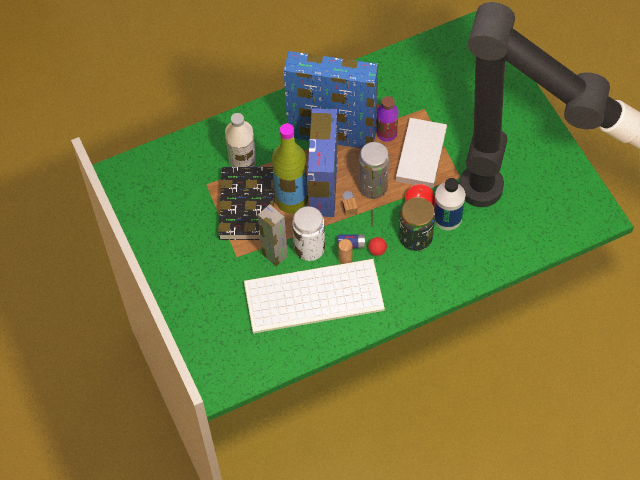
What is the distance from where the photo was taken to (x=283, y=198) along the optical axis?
10.611 feet

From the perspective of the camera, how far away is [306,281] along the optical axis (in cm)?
318.6

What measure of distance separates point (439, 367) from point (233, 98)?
45.23 inches

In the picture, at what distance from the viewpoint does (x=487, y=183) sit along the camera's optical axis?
323.3 centimetres

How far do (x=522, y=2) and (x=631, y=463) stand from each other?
64.90 inches

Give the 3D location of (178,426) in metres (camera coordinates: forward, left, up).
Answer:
(3.889, 0.393, -0.518)

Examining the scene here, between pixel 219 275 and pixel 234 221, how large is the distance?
0.440 ft

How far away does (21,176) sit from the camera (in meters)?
4.44

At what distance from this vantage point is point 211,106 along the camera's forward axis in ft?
14.95

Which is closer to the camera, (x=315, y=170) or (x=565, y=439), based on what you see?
(x=315, y=170)

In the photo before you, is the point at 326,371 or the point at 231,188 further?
the point at 326,371

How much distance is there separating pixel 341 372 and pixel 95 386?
72.0cm

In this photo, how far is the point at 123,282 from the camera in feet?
11.78

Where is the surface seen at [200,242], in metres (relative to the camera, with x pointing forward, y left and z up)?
(3.256, 0.278, -0.006)

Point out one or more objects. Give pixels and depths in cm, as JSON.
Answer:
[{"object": "box", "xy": [421, 152], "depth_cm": 333.2}, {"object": "keyboard", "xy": [313, 296], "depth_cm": 316.4}]

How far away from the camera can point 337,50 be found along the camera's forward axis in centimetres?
465.5

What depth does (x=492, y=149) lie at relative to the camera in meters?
3.11

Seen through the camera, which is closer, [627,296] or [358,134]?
[358,134]
